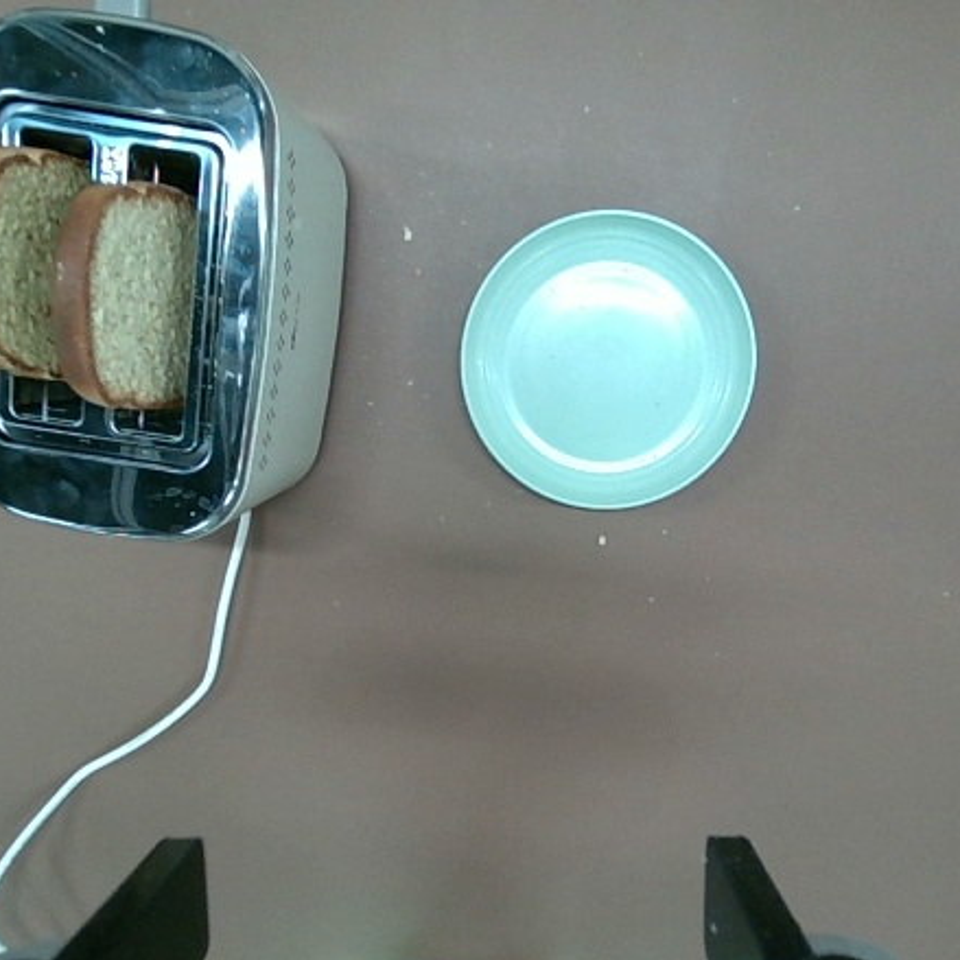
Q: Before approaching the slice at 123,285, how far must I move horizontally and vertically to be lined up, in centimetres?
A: left by 16.9, up by 15.7
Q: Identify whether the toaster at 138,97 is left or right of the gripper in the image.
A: left
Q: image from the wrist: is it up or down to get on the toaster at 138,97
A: up
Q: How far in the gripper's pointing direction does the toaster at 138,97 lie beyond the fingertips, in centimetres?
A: 24.9
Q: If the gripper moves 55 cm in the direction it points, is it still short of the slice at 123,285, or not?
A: no
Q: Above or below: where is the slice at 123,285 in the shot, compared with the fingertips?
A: above
